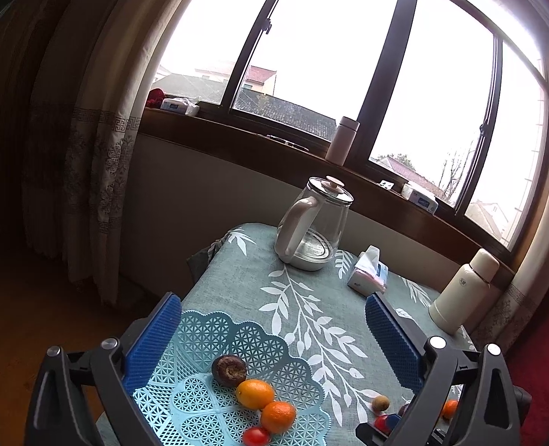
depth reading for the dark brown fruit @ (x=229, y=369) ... 0.22 m.
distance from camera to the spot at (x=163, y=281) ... 0.97 m.
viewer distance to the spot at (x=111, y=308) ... 0.87 m.
